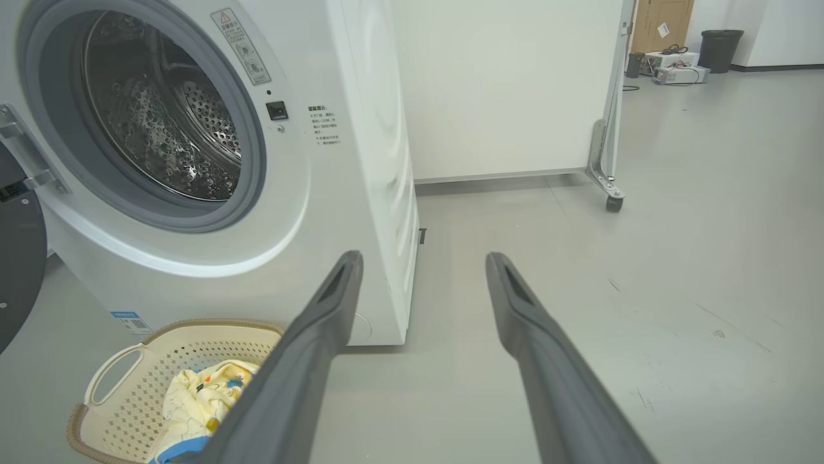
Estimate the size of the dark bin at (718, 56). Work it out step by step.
True size ~ 29.1 cm
Opposite edges: (717, 73), (722, 30)
Size in pixels = sqrt((722 - 717)**2 + (73 - 30)**2) = 43 px
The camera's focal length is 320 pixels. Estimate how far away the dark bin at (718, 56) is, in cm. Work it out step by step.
Distance from the camera = focal length * true size / size in pixels = 320 * 29.1 / 43 = 216.6 cm
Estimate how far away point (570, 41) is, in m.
0.837
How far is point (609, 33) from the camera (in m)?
0.820
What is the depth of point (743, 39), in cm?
220.5
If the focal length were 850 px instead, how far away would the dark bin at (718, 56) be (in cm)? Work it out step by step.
Distance from the camera = focal length * true size / size in pixels = 850 * 29.1 / 43 = 575.2 cm
